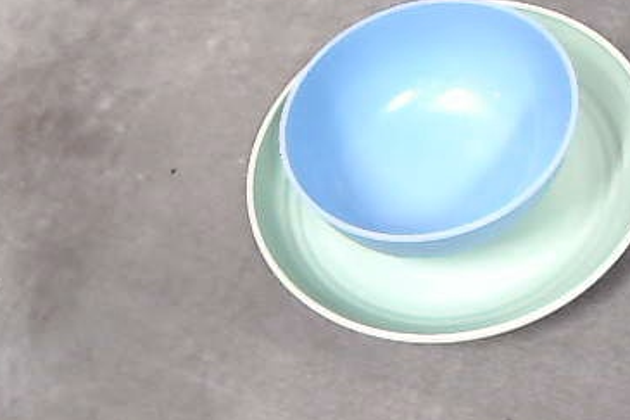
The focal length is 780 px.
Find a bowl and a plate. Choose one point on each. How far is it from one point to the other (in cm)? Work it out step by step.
Bowl: pixel (428, 114), depth: about 43.0 cm
Plate: pixel (525, 268), depth: about 37.1 cm
Offset in the image plane: about 9.4 cm
Depth offset = 43.0 - 37.1 = 5.9 cm
Straight-line distance = sqrt(offset in the image plane^2 + depth offset^2) = sqrt(9.4^2 + 5.9^2) = 11.1 cm
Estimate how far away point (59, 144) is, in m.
0.492
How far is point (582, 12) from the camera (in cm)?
43.4
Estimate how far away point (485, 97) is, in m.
0.418
